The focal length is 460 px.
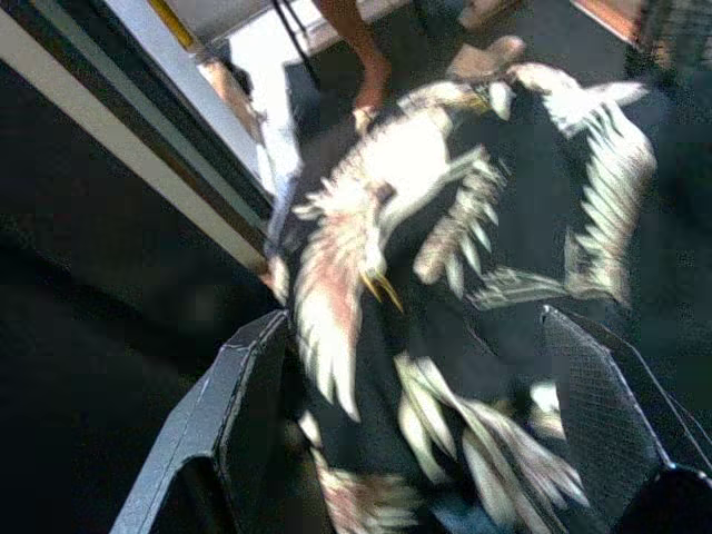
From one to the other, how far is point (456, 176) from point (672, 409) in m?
0.17

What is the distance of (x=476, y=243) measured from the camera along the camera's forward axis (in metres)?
0.21

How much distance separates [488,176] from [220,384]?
0.584 ft

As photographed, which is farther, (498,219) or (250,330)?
(498,219)

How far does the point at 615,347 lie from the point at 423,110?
0.659 ft

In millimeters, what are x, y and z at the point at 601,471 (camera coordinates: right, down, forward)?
(44, 37, 82)

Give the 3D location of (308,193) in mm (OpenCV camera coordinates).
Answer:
(-34, -48, 300)

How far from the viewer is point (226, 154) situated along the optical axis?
969mm

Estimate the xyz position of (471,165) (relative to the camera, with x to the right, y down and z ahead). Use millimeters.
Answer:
(56, -50, 226)

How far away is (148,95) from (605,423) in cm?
93.7

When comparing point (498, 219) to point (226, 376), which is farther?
point (498, 219)

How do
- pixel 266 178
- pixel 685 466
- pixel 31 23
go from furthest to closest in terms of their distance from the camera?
pixel 266 178
pixel 31 23
pixel 685 466

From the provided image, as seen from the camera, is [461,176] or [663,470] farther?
[461,176]

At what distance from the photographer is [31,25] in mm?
622

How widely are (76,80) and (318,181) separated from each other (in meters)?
0.61

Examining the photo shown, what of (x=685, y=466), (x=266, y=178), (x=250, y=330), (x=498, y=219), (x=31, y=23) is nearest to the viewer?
(x=685, y=466)

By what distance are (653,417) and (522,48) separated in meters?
1.23

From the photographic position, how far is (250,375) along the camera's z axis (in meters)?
0.08

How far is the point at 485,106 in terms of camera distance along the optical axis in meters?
0.24

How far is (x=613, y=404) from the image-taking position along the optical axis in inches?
3.13

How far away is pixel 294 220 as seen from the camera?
29.4 centimetres

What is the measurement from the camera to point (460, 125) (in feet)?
0.79

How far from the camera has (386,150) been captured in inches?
10.39
